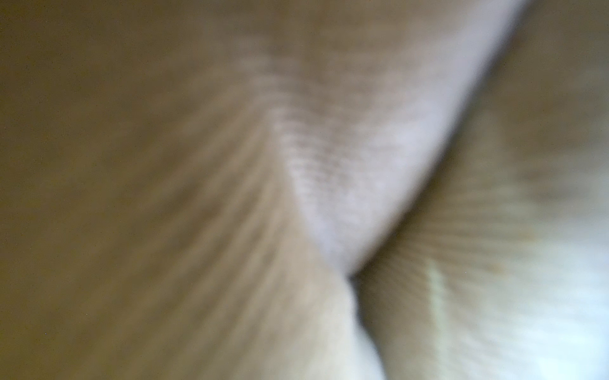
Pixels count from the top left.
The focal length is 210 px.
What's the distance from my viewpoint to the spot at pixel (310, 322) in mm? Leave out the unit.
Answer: 69
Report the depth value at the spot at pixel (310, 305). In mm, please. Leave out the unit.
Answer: 70
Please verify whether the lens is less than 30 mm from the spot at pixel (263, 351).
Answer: No.
